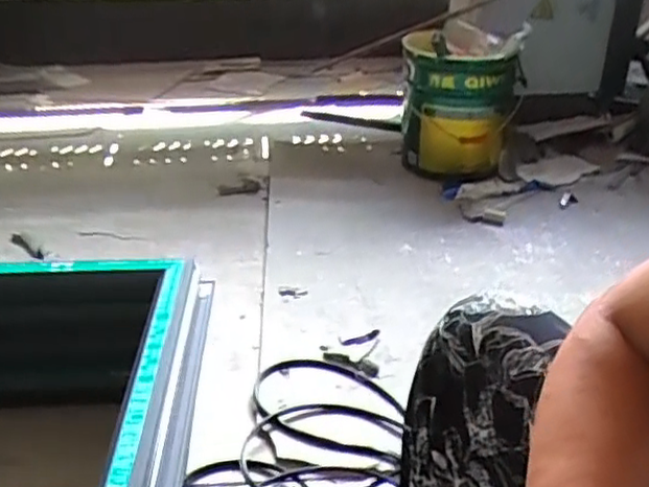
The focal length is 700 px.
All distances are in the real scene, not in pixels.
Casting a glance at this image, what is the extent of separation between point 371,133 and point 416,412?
1561mm

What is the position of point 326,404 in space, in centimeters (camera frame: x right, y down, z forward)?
(0.3, 25.7, 112.3)

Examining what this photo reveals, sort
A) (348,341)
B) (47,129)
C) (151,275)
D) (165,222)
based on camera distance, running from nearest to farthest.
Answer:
(151,275)
(348,341)
(165,222)
(47,129)

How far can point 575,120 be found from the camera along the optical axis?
6.745 feet

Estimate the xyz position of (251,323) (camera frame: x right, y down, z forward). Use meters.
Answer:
(-0.137, 0.150, 1.315)

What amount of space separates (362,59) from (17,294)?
1.468 meters

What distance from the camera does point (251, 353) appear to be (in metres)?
1.256

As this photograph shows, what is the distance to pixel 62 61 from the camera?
2.383m

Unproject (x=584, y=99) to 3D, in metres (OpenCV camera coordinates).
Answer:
(0.767, -0.424, 2.093)

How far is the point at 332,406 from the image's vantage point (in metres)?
1.127

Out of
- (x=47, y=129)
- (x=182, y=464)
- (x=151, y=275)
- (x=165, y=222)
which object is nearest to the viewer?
(x=182, y=464)

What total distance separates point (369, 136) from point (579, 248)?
0.727 meters

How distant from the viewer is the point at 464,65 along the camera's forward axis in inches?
65.79

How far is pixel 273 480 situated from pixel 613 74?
1703 mm

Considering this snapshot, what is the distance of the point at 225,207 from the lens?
1.708 metres

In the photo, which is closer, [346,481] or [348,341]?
[346,481]

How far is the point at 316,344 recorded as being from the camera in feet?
4.152

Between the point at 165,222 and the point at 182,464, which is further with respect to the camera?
the point at 165,222

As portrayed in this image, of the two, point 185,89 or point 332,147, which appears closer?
point 332,147

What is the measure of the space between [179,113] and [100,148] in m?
0.268

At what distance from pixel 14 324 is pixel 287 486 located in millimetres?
475

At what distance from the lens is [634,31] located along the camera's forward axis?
2.147 m

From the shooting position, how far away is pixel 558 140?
198.9 centimetres
